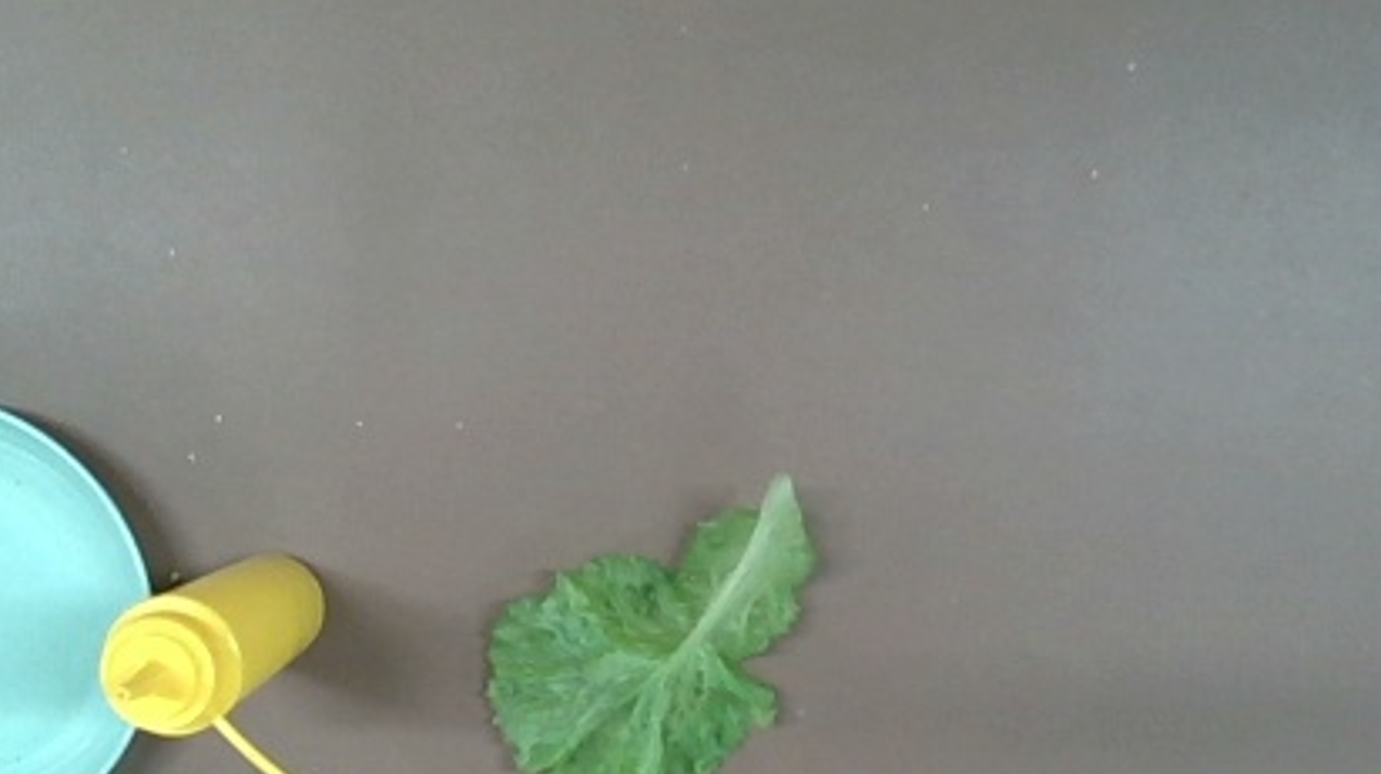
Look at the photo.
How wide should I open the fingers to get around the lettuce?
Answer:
My estimate is 143mm.
